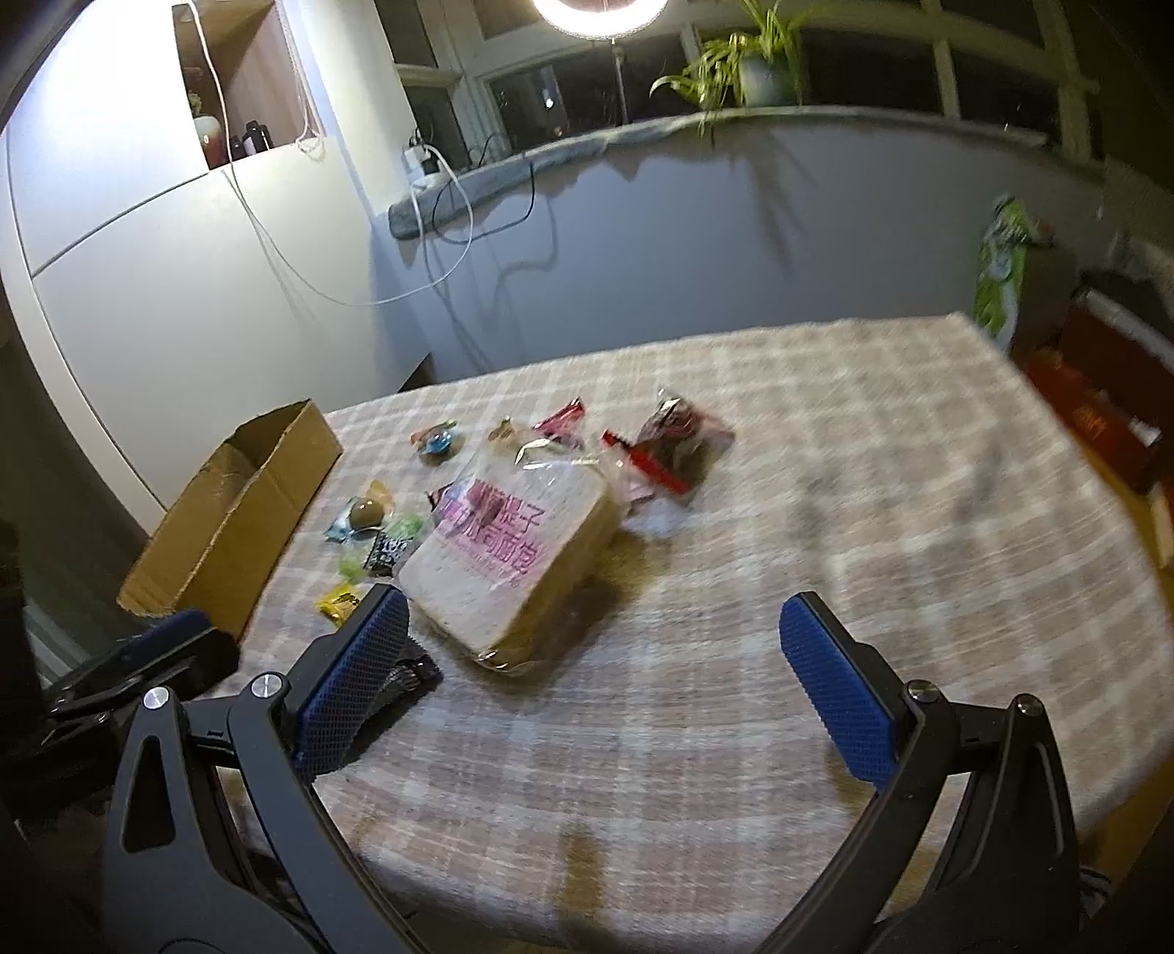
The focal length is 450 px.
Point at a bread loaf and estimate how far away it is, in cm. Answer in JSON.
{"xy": [523, 531], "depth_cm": 19.9}
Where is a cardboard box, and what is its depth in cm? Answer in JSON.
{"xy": [218, 544], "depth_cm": 24.0}
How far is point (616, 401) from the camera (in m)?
0.34
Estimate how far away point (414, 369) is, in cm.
84.6
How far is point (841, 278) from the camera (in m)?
0.65
